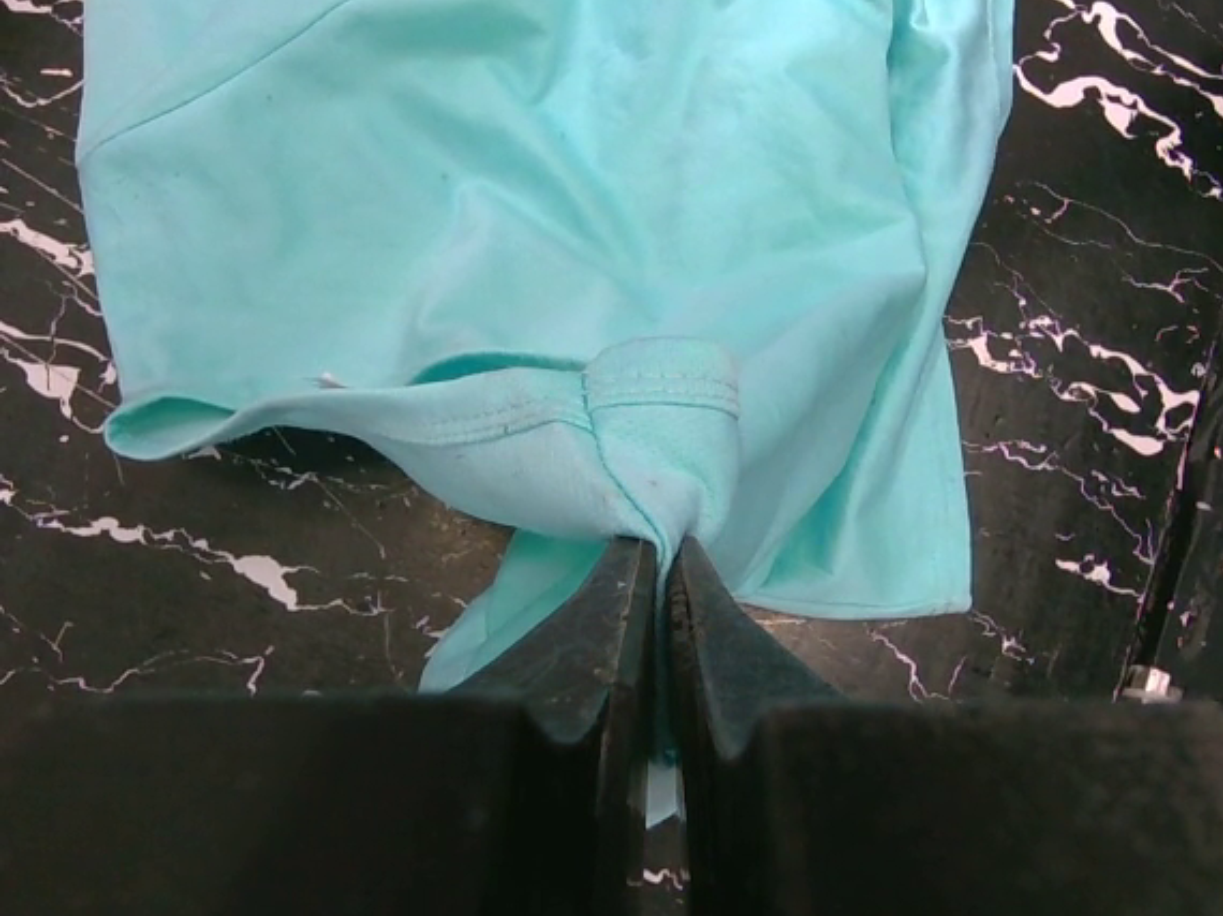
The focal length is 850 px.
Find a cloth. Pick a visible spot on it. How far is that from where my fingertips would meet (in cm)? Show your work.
Where the fingertips would meet: pixel (660, 554), depth ≈ 14.9 cm
Cloth: pixel (588, 217), depth ≈ 34.1 cm
Ahead = object depth - fingertip depth = 34.1 - 14.9 = 19.2 cm
Right of the fingertips ≈ -3.1 cm
Down from the fingertips ≈ -11.2 cm
Straight-line distance = √(ahead² + right² + down²) = √(19.2² + (-3.1)² + (-11.2)²) = 22.4 cm
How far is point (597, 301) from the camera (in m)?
0.32
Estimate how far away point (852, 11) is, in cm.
34.3
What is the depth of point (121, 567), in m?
0.31
